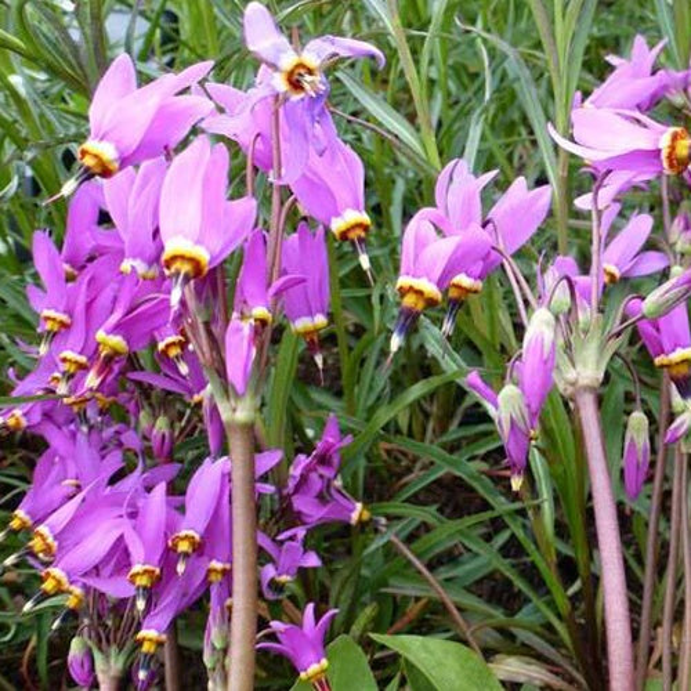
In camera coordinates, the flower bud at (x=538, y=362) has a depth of 25.2 centimeters.
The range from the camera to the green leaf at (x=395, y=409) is 31.0 centimeters.
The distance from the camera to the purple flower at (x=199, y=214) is 24.3 centimeters.
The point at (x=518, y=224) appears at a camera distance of 28.0 centimeters.
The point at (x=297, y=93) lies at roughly 24.2 centimeters from the camera.
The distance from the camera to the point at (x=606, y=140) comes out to 25.9 centimeters.
